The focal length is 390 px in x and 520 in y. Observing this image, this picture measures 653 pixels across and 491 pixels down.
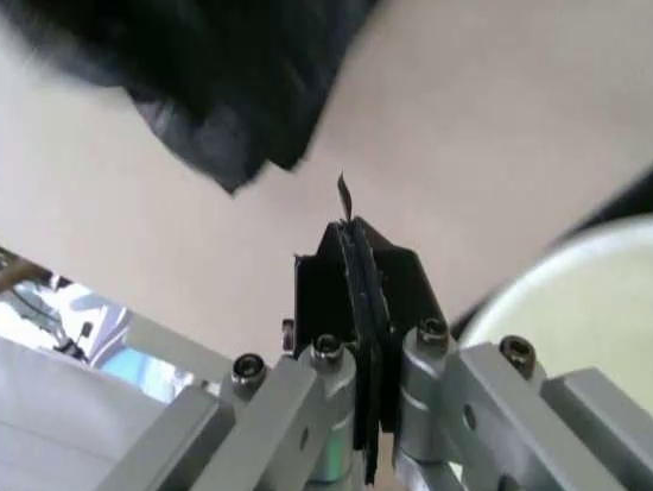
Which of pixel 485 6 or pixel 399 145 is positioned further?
pixel 399 145

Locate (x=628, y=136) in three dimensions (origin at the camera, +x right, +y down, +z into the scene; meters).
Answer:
(0.322, -0.087, 0.424)

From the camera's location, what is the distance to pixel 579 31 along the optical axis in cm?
36.1

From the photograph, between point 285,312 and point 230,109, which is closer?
point 230,109

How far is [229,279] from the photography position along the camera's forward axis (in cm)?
58.8

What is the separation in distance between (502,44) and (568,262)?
0.187 metres

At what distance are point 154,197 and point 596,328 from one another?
0.480 meters

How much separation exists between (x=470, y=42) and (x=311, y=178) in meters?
0.203

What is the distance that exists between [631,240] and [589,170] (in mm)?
261

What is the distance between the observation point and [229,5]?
29.7 cm

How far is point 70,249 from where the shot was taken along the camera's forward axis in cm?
56.6

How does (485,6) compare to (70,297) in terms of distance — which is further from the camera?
(70,297)

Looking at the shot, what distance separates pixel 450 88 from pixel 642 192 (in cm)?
26.2

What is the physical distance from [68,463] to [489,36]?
1.174 meters

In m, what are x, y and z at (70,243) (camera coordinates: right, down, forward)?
(-0.387, -0.003, 0.557)

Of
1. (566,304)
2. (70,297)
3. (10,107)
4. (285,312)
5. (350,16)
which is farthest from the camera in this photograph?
(70,297)

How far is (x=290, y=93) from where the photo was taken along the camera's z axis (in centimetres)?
33.0

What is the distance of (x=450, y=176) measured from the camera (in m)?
0.461

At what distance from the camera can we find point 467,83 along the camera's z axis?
1.294 feet

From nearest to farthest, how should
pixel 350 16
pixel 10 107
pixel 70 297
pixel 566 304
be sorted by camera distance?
pixel 566 304 → pixel 350 16 → pixel 10 107 → pixel 70 297

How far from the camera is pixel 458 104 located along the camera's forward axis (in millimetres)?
407

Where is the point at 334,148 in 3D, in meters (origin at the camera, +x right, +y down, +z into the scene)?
(0.008, -0.084, 0.444)

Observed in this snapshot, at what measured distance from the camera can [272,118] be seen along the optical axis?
33.1 centimetres
